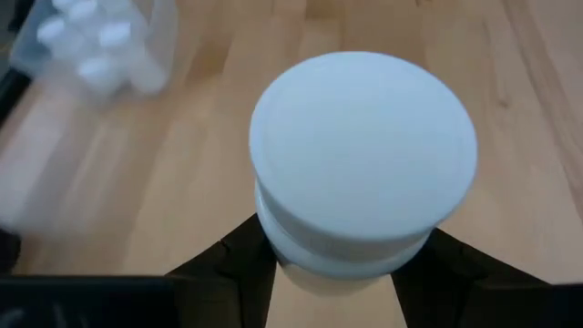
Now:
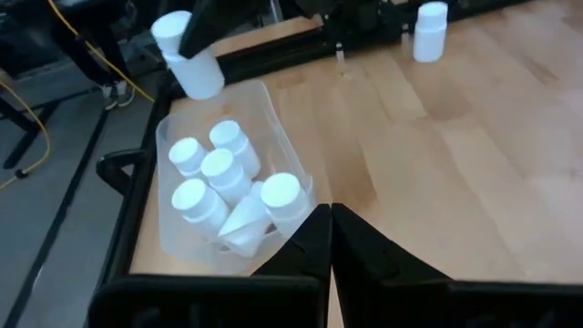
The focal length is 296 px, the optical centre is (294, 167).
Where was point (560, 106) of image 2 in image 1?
[411, 24]
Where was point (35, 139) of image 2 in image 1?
out of view
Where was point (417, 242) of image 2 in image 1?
[224, 106]
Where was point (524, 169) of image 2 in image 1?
hidden
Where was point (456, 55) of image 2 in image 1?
out of view
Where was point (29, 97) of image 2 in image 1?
out of view
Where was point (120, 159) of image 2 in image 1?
out of view
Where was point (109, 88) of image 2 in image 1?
out of view
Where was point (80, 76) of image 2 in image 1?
out of view
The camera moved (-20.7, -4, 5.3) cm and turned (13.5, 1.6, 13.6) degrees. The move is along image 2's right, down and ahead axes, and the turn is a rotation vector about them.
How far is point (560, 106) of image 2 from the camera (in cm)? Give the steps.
In image 1: (411, 24)
Lens distortion: small
Corrected for the turn = (411, 24) rotated by (-13.5, -1.6, -13.6) degrees = (366, 83)
Shift in x = 366 - 560 = -194 px
Pixels from centre = 366 - 294 = 72 px
Depth = (focal length · move right - pixels from centre · move ahead) / shift = (296 · (-20.7) - 72 · 5.3) / (-194) = (-6127.2 - 381.6) / (-194) = -6508.8 / (-194) = 33.6 cm
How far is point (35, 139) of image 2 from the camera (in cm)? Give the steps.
In image 1: out of view, so can't triangulate
Estimated depth ≈ 226.0 cm
